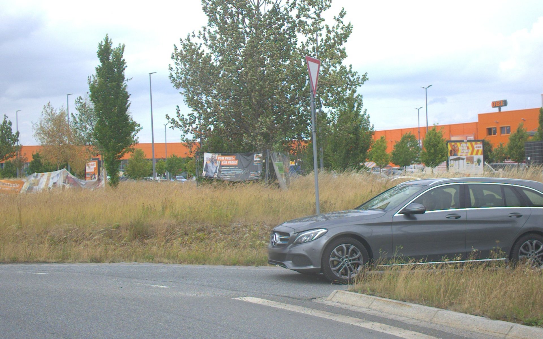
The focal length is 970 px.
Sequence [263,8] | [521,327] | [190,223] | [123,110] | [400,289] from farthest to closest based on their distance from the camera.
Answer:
1. [123,110]
2. [263,8]
3. [190,223]
4. [400,289]
5. [521,327]

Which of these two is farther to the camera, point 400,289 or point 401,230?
point 401,230

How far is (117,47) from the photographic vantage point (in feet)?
132

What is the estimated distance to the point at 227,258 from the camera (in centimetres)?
1705

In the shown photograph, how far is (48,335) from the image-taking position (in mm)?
9164

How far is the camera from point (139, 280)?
44.7ft

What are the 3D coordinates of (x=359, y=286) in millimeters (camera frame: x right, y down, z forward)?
(1033, 1373, 11147)

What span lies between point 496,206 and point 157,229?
27.4 ft

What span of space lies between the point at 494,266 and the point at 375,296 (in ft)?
4.70

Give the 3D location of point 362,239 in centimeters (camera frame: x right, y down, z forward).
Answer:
(127, 101, 1331)

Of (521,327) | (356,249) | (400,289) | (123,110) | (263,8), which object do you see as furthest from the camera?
(123,110)

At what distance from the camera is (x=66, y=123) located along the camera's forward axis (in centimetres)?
6712

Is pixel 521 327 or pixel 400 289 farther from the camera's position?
pixel 400 289

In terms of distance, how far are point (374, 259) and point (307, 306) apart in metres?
2.52

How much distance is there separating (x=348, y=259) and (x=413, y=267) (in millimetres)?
2043

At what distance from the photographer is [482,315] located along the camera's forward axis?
30.0ft

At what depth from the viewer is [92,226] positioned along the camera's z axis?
852 inches

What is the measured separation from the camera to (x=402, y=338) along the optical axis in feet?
28.5

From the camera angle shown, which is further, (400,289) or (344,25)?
(344,25)

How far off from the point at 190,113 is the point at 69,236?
14690mm

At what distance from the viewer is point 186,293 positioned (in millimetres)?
12085

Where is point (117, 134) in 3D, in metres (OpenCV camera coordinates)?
(-6.28, -1.28, 40.00)

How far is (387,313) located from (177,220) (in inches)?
466
